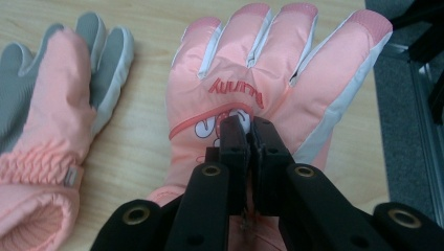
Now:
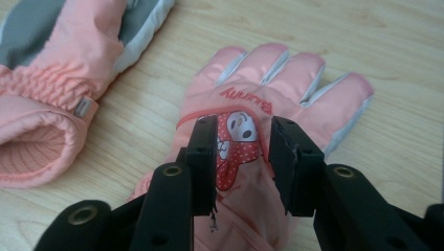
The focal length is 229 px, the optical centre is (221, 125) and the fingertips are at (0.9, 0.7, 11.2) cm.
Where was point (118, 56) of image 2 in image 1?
[93, 121]
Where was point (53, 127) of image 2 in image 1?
[50, 205]
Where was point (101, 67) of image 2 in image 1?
[80, 137]
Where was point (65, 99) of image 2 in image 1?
[53, 174]
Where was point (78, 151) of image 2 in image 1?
[75, 218]
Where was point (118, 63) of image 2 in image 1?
[94, 126]
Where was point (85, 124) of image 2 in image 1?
[76, 192]
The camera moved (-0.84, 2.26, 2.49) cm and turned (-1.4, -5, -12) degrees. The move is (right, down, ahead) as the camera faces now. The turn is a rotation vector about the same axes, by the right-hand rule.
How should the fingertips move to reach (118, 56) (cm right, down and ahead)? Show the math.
Match in image 1: (93, 121)
Lens distortion: small
Corrected for the turn = (93, 121) rotated by (1.4, 5, 12) degrees = (122, 92)
Parallax in y = 92 − 56 = 36 px
Pixels from centre = 92 − 125 = -33 px
Depth = (focal length × move down − pixels from centre × move ahead) ÷ parallax = (229 × 2.26 − (-33) × 2.49) ÷ 36 = (517.54 − (-82.17)) ÷ 36 = 599.71 ÷ 36 = 16.7 cm
Right of the camera = (x − centre x) × depth ÷ focal length = (118 − 221) × 16.7 ÷ 229 = -7.5 cm
Down from the camera = (y − centre y) × depth ÷ focal length = (56 − 125) × 16.7 ÷ 229 = -5.0 cm
From the fingertips = (right, down, depth) − fingertips = (-7.5, -5.0, 16.7) − (0.9, 0.7, 11.2) = (-8.4, -5.7, 5.5) cm
If I closed now, would that point be between the fingertips? no
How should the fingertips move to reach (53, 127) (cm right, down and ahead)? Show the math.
Match in image 1: (50, 205)
Lens distortion: small
Corrected for the turn = (50, 205) rotated by (1.4, 5, 12) degrees = (69, 162)
Parallax in y = 162 − 127 = 35 px
Pixels from centre = 162 − 125 = 37 px
Depth = (focal length × move down − pixels from centre × move ahead) ÷ parallax = (229 × 2.26 − 37 × 2.49) ÷ 35 = (517.54 − 92.13) ÷ 35 = 425.41 ÷ 35 = 12.2 cm
Right of the camera = (x − centre x) × depth ÷ focal length = (53 − 221) × 12.2 ÷ 229 = -9.0 cm
Down from the camera = (y − centre y) × depth ÷ focal length = (127 − 125) × 12.2 ÷ 229 = 0.1 cm
From the fingertips = (right, down, depth) − fingertips = (-9.0, 0.1, 12.2) − (0.9, 0.7, 11.2) = (-9.9, -0.6, 1.0) cm
If I closed now, would that point be between the fingertips? no
